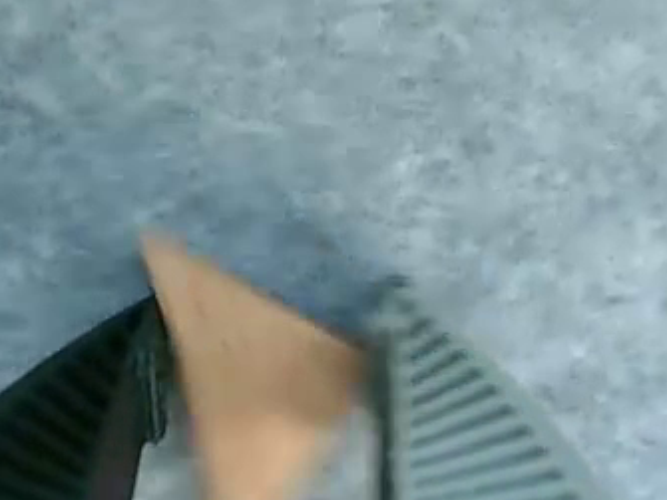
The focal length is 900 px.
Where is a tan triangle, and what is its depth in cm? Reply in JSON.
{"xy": [255, 391], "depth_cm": 11.8}
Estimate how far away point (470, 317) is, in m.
0.124
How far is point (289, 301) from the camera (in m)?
0.122
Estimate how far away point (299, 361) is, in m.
0.119
